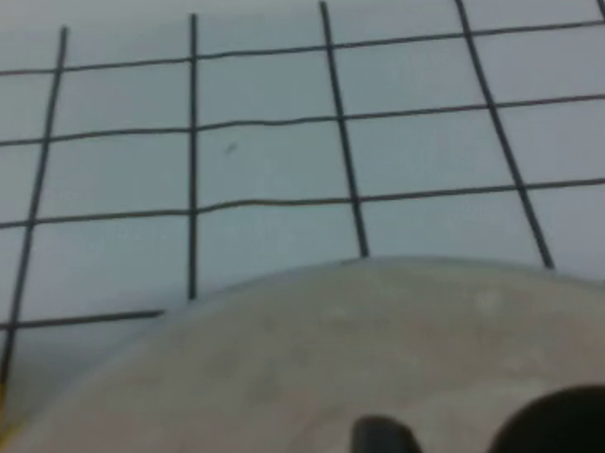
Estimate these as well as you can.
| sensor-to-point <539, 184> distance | 319 millimeters |
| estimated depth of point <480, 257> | 295 millimeters |
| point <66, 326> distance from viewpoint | 276 millimeters |
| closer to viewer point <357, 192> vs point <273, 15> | point <357, 192> |
